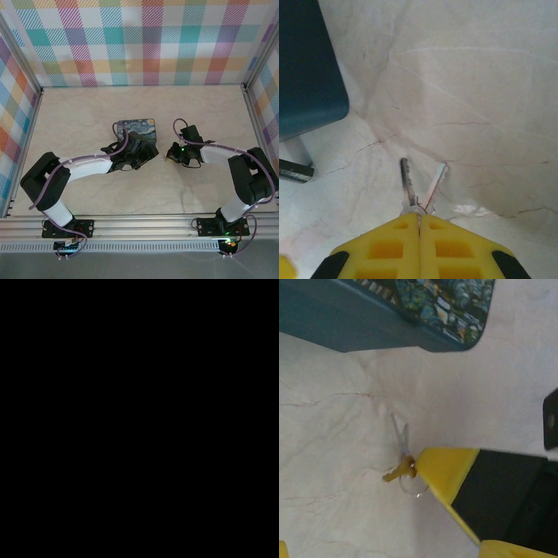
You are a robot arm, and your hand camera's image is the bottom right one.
**Please report the distance between the fingertips and the key at x=401, y=464. Answer in cm. No need to be exact. Don't use digits.**
eleven centimetres

